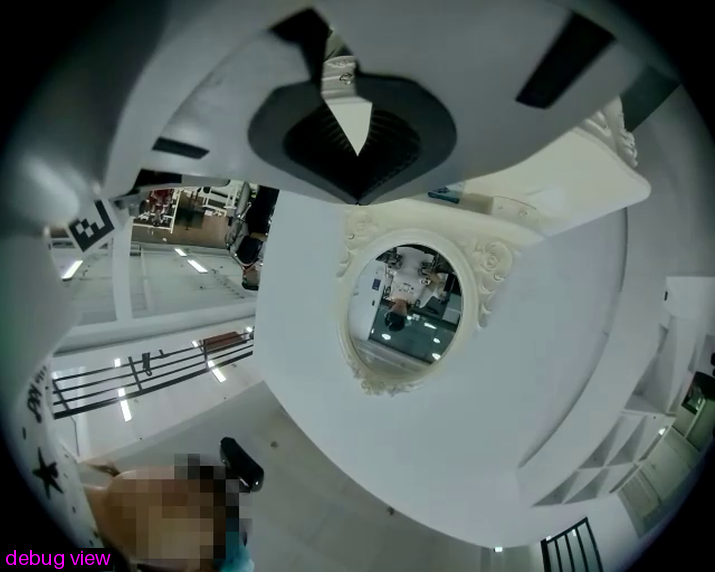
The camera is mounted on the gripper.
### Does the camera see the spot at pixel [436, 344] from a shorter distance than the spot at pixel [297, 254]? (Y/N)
Y

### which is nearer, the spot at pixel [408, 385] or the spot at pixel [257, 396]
the spot at pixel [408, 385]

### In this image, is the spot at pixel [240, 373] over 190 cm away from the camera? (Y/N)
Y

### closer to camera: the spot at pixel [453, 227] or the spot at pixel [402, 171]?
the spot at pixel [402, 171]

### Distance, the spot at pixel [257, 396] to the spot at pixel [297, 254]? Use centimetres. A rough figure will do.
approximately 553 cm

